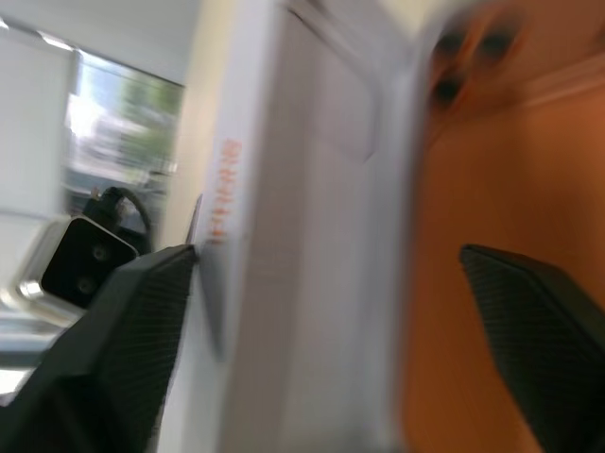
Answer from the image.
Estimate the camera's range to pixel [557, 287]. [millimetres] Estimated at 68mm.
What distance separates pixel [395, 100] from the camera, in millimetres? 143mm, roughly.
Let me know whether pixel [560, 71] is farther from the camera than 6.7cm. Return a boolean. True
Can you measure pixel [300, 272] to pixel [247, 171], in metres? Roughly 0.032m.
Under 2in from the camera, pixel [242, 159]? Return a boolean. False
